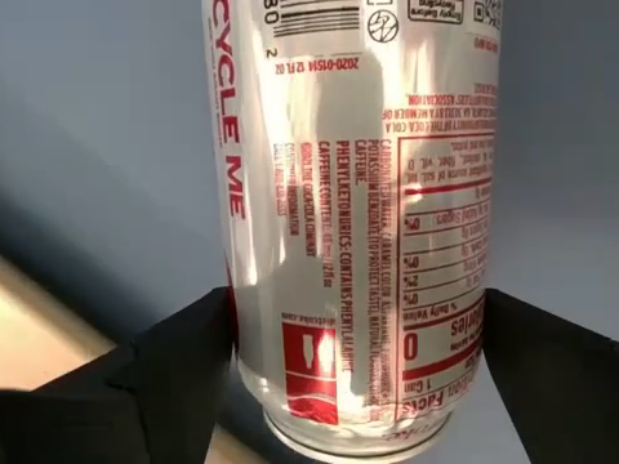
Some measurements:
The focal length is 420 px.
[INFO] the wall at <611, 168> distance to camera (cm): 11.6
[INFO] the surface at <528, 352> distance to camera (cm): 8.3
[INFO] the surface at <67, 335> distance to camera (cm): 22.3
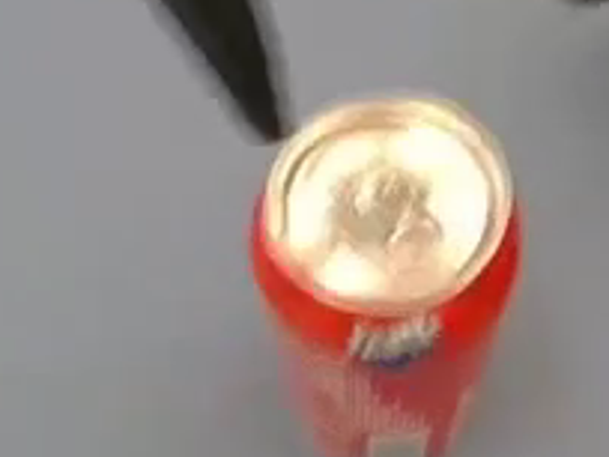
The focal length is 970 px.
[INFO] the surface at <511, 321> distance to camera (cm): 33.4
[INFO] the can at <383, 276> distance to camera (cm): 20.2
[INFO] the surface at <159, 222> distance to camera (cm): 34.9
